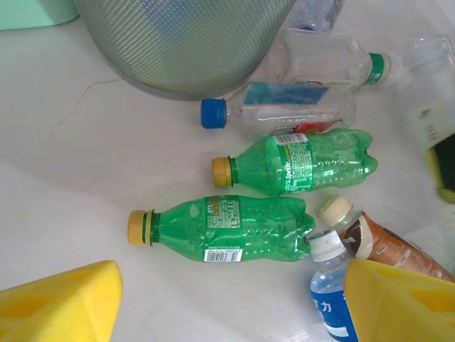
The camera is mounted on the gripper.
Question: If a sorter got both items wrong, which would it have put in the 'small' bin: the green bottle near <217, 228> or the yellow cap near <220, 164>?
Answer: The green bottle

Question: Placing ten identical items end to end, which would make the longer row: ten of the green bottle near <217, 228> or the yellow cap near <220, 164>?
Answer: The green bottle

